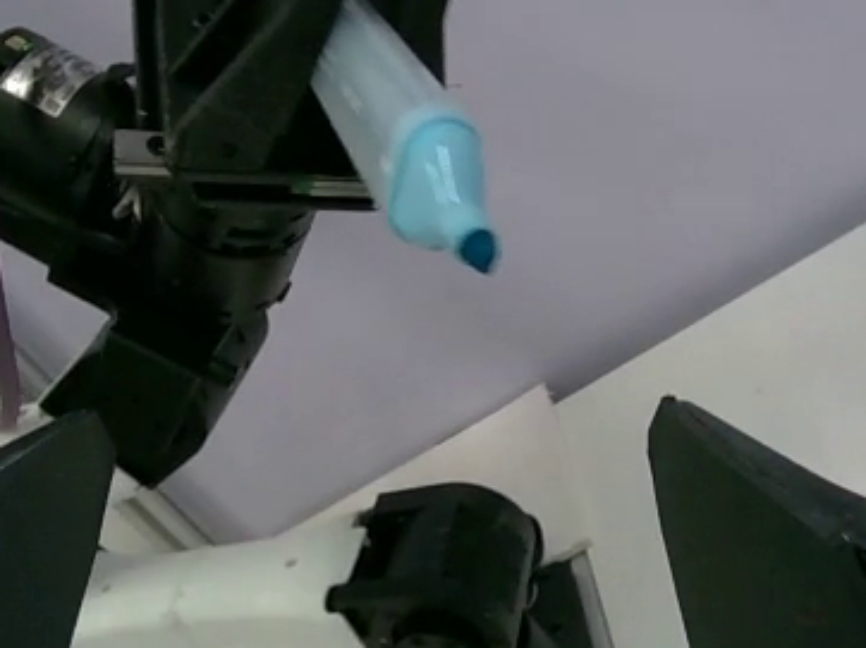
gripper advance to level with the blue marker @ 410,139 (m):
0.03
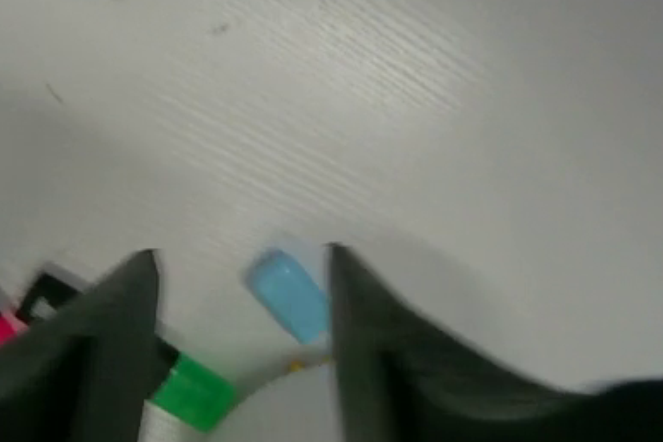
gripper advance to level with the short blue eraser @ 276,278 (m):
0.08
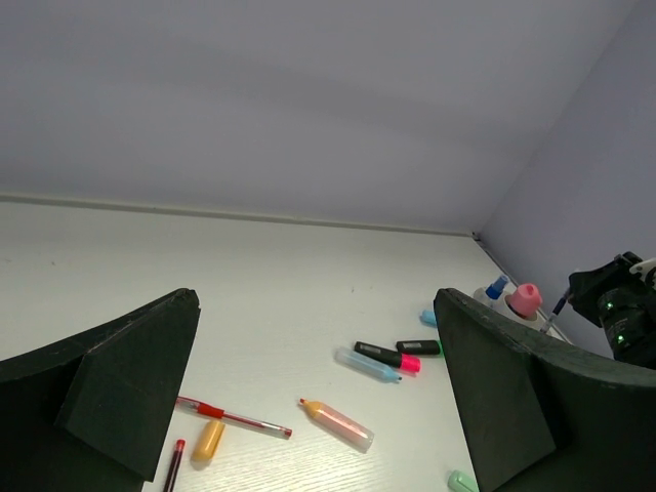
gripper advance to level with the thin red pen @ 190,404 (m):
0.07
